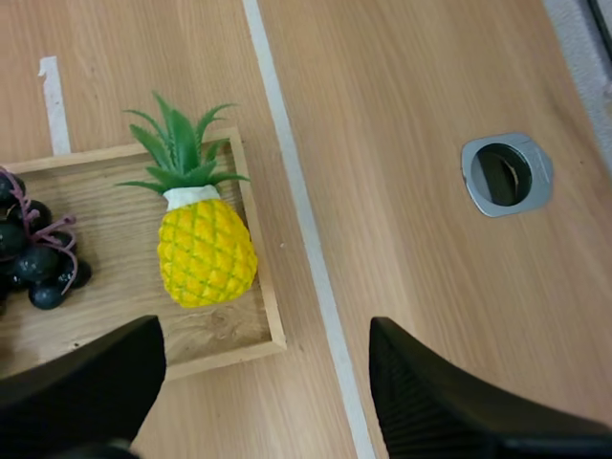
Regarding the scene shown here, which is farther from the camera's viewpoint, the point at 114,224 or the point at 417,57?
the point at 417,57

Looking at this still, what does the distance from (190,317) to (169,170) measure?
0.333 ft

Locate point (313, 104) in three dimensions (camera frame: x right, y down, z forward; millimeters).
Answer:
(3, -102, 298)

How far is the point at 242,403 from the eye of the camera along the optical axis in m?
0.254

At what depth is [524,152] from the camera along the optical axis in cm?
31.1

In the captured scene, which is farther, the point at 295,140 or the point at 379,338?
the point at 295,140

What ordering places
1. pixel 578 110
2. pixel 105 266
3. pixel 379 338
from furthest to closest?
1. pixel 578 110
2. pixel 105 266
3. pixel 379 338

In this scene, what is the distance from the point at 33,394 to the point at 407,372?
72mm

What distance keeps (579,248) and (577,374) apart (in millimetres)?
100

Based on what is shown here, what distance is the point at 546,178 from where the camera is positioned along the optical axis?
0.311m

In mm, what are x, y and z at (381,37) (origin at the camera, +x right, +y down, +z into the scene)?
(62, -166, 315)

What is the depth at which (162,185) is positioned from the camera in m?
0.221

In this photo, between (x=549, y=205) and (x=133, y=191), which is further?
(x=549, y=205)

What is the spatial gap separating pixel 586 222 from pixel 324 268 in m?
0.226

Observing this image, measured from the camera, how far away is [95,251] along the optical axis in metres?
0.252

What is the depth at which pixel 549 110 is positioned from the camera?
0.322 meters

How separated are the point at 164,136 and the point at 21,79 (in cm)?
15.4

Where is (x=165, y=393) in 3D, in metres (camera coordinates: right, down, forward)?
(-0.096, 0.109, 0.249)

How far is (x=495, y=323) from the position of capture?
0.284 meters

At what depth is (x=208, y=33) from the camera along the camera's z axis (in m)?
0.299

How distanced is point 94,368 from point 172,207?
0.147 metres

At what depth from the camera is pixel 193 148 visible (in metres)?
0.217

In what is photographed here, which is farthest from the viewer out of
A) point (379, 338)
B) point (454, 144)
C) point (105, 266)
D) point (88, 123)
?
point (454, 144)
